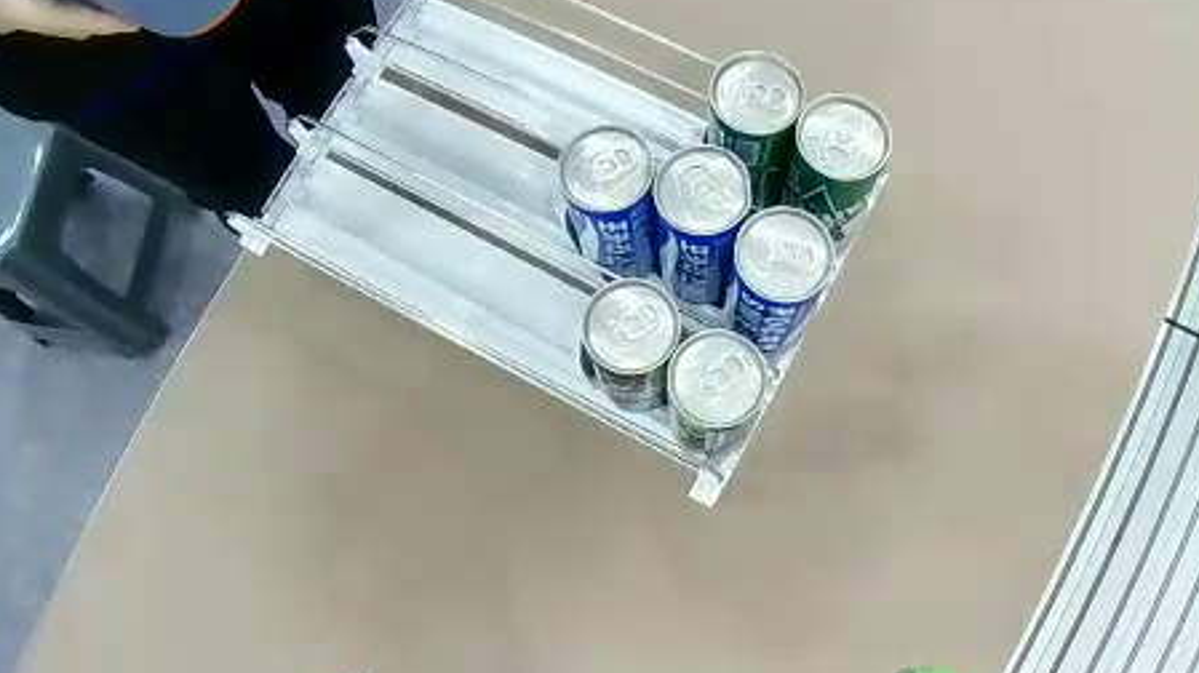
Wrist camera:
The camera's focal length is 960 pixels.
With the camera unmoved, the horizontal direction the green can at [839, 158] must move in to be centred is left.
Sliding the black-grey can at [757, 92] over to the blue beverage can at [703, 193] would move it in the image in this vertical direction: down.
